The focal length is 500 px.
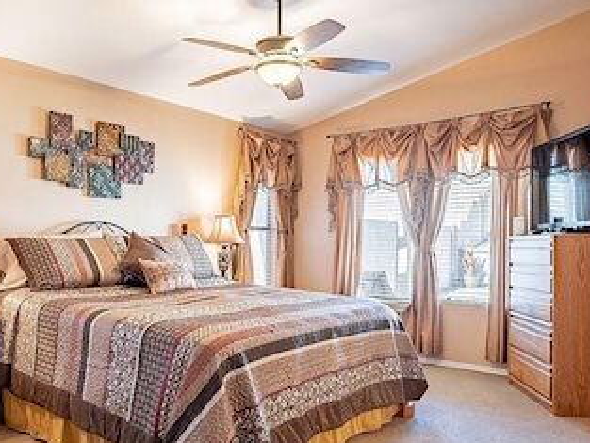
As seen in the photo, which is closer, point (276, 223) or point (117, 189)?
point (117, 189)

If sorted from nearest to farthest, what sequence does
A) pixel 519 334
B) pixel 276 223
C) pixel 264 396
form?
pixel 264 396 → pixel 519 334 → pixel 276 223

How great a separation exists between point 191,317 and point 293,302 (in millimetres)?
845

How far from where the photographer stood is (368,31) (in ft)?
13.8

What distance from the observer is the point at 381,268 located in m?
5.53

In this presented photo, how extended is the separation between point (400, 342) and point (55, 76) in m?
3.27

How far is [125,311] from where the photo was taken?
2.48 metres

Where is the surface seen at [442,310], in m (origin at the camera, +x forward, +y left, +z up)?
(5.10, -1.38, -0.89)

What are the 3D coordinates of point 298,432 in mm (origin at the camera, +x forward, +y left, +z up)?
(2385, -2, -1028)

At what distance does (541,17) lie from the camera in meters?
4.58

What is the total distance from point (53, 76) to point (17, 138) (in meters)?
0.60

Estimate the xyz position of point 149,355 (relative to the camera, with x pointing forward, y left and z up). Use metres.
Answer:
(2.17, 0.67, -0.62)

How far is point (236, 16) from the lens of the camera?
363 cm

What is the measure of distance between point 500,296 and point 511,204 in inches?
32.4

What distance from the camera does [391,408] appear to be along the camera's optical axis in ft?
10.9

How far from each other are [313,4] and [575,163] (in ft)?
7.30

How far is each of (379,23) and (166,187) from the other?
91.4 inches

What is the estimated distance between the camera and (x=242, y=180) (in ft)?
18.0

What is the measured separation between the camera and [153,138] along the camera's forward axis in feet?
15.2

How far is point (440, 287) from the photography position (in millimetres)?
5110

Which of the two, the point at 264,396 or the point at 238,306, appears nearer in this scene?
the point at 264,396

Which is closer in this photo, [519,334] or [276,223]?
[519,334]

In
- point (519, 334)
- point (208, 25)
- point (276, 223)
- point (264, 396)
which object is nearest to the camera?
point (264, 396)
